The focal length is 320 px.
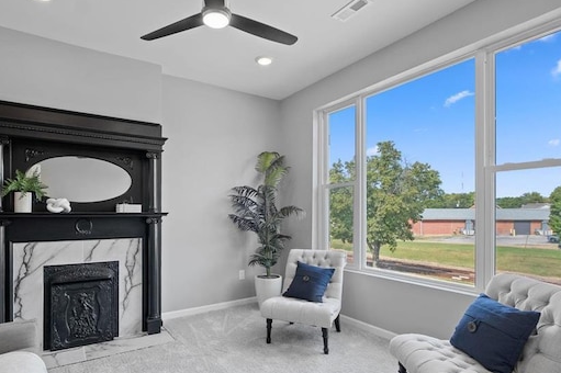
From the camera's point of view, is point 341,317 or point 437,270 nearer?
point 437,270

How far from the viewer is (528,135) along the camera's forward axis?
8.32ft

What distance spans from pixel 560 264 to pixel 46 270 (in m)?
4.13

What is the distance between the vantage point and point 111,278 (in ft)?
10.2

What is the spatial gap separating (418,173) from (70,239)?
11.4ft

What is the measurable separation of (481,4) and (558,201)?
5.29ft

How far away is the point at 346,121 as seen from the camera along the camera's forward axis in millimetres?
4108

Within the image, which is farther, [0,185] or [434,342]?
[0,185]

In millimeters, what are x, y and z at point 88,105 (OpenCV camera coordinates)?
(-1955, -815, 3181)

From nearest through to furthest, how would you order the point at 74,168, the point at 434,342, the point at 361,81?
the point at 434,342 < the point at 74,168 < the point at 361,81

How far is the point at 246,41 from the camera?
320cm

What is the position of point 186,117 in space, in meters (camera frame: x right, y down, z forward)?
(-1.21, -0.87, 4.06)

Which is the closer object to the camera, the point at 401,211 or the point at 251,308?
the point at 401,211

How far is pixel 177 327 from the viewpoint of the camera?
3440 millimetres

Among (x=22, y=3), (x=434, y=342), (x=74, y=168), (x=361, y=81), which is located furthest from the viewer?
(x=361, y=81)

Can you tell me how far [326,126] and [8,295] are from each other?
389 centimetres

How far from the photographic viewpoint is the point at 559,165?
2340 mm

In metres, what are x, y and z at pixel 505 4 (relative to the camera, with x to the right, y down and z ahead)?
(1.67, -1.35, 2.56)

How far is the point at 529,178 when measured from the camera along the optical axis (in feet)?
8.19

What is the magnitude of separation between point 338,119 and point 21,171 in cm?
352

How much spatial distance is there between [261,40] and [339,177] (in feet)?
6.11

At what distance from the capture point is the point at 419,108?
11.0 ft

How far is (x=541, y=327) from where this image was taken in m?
1.84
